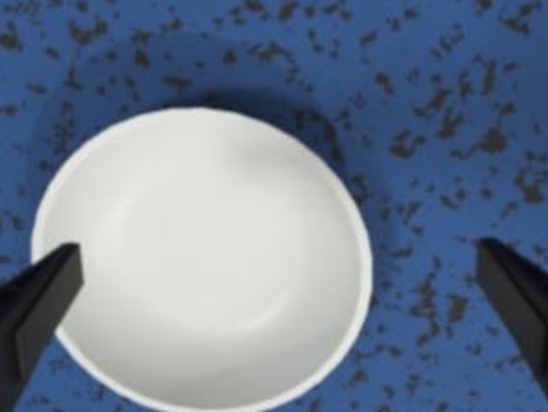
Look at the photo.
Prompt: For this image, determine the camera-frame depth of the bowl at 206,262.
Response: Roughly 22.9 cm.

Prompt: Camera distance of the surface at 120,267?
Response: Roughly 23.0 cm.

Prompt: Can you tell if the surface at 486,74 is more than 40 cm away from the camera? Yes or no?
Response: No.

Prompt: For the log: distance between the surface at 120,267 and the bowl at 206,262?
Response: Roughly 3.0 cm.

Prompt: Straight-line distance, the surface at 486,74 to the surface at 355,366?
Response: Roughly 11.2 cm.

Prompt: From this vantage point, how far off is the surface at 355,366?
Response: Roughly 24.5 cm.

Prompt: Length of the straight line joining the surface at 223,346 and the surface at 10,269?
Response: Roughly 8.0 cm.

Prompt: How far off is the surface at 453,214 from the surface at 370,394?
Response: Roughly 7.5 cm.

